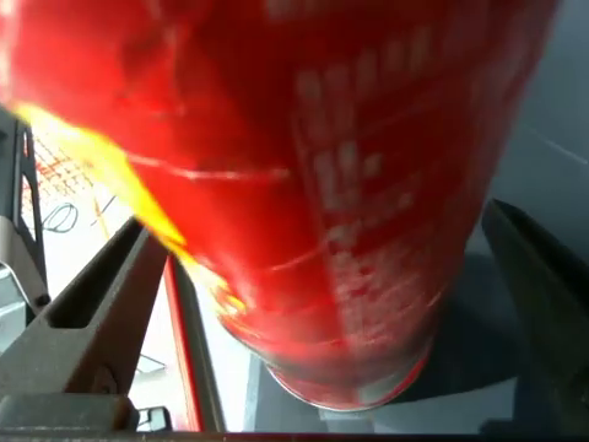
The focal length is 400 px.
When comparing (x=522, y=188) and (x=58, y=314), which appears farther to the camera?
(x=522, y=188)

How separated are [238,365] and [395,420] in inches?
2.56

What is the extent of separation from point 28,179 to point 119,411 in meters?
0.428

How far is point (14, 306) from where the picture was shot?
1.104 ft

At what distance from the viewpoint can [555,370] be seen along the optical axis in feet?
0.285

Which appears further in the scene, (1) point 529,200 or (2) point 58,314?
(1) point 529,200

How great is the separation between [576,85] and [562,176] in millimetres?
66

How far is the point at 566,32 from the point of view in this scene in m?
0.238

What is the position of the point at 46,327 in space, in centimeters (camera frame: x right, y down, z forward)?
(-4.7, 2.0, 7.6)

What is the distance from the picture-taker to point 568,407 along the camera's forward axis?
83mm

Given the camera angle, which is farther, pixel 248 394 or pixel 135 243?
pixel 248 394

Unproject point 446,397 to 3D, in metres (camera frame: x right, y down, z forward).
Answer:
(0.057, 0.066, 0.148)

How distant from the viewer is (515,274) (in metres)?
0.101

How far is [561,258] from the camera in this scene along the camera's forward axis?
0.089m

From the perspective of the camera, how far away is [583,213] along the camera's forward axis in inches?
6.94

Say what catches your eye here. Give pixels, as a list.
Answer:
- can (306, 210)

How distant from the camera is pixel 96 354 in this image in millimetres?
75

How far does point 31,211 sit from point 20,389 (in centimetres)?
39.5
